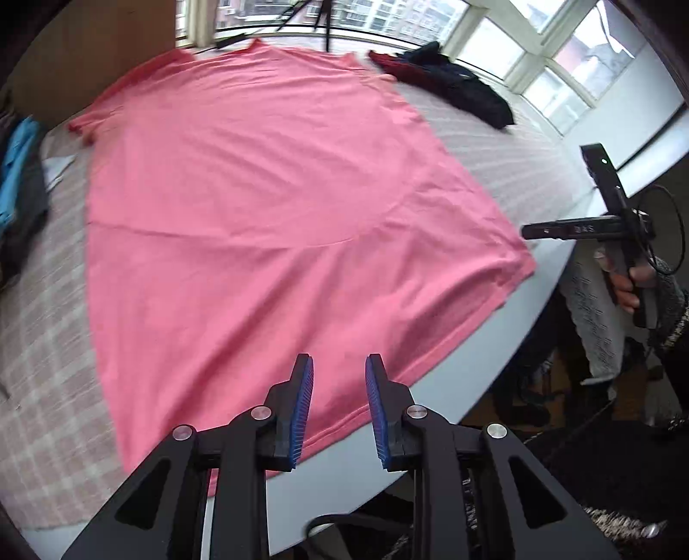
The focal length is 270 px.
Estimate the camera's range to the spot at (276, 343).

17.6 centimeters

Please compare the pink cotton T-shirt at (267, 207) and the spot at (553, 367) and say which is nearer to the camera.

the pink cotton T-shirt at (267, 207)

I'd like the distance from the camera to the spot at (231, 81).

27.3 centimeters

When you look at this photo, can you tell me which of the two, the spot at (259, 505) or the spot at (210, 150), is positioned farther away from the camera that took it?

the spot at (210, 150)

